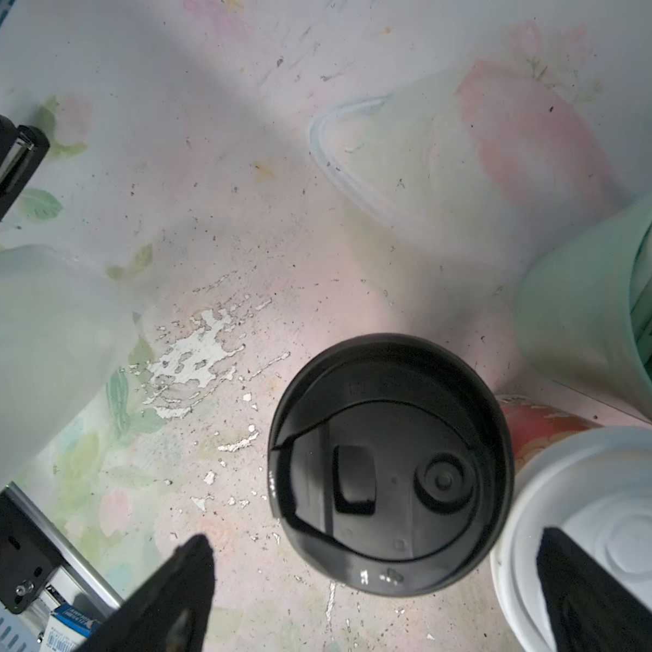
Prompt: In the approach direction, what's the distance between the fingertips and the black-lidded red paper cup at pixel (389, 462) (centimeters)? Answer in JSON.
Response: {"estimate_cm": 2.6}

